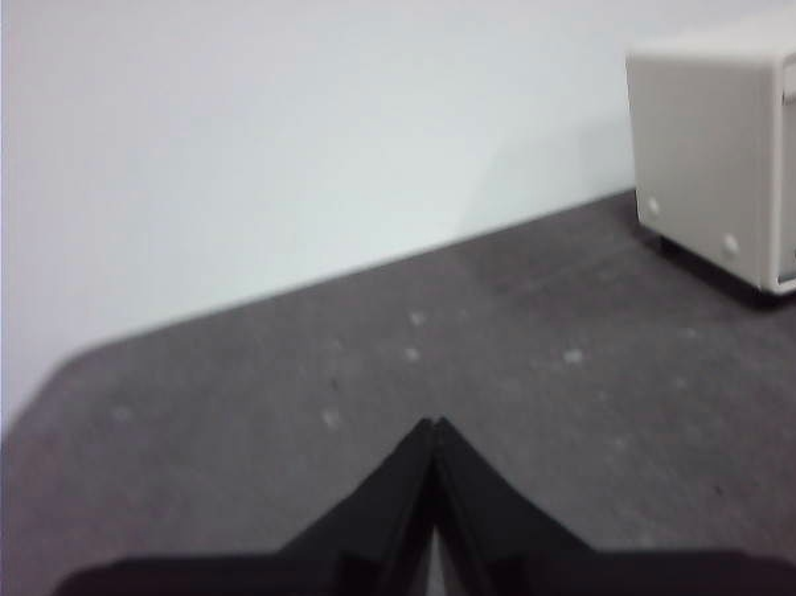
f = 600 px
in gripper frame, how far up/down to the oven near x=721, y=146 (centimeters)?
3.3 cm up
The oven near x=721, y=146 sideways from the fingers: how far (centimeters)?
21.8 cm right
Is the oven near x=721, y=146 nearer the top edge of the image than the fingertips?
yes
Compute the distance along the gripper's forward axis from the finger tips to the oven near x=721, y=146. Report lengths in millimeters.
372 mm
